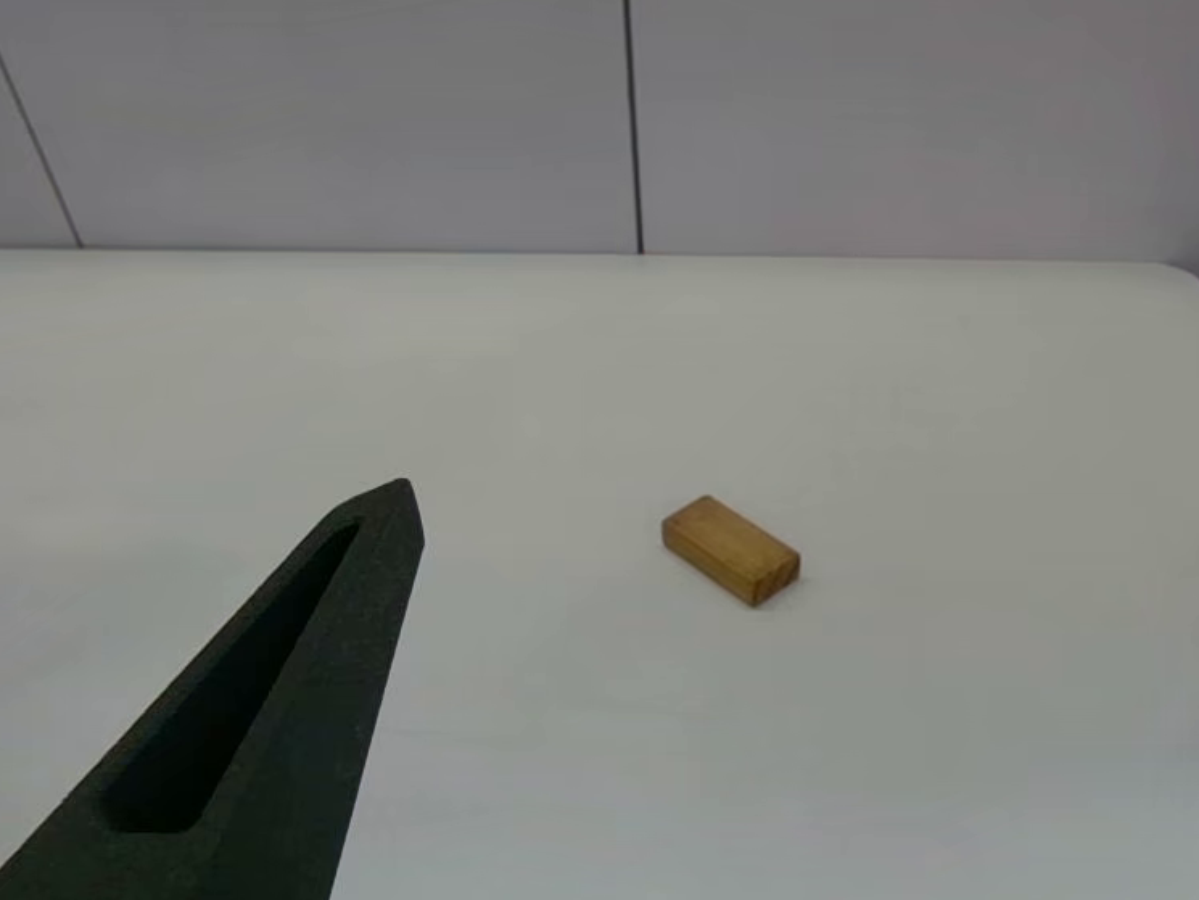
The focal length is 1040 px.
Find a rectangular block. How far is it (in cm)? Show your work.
Location: (733, 549)
Opposite edges: (673, 512), (786, 588)
Apparent size = √((786 - 673)² + (588 - 512)²) = 136 px
Real size ≈ 6.1 cm
Depth = focal length × real size / apparent size = 1040 × 6.1 / 136 = 46.6 cm
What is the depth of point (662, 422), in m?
0.55
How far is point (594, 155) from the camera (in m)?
0.66
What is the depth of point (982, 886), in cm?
33.3
